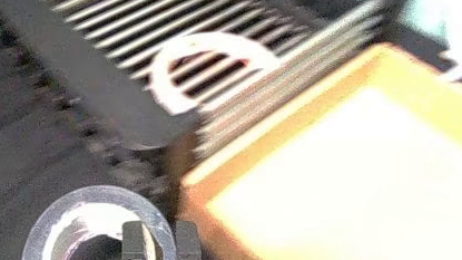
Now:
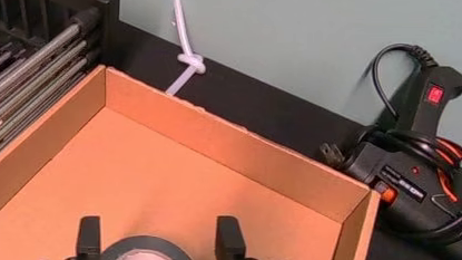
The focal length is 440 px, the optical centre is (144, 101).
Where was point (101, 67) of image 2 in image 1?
[385, 45]
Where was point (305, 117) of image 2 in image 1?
out of view
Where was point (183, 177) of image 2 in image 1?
[454, 171]
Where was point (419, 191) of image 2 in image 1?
out of view
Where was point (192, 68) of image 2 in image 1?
out of view
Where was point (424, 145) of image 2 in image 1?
out of view
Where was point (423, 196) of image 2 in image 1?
out of view
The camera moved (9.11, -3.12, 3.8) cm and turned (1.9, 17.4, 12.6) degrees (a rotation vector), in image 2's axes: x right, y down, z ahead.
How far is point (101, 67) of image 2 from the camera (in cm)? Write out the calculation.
Match in image 1: (385, 45)
Lens distortion: small
Corrected for the turn = (385, 45) rotated by (-1.9, -17.4, -12.6) degrees = (218, 33)
Shift in x = 218 − 101 = 117 px
Pixels from centre = 218 − 144 = 74 px
Depth = (focal length × move right − pixels from centre × move ahead) / shift = (440 × 9.11 − 74 × 3.8) / 117 = (4008.4 − 281.2) / 117 = 3727.2 / 117 = 31.9 cm
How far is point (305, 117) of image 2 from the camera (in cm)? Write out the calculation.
Match in image 1: out of view, so can't triangulate
Estimated depth ≈ 35.0 cm
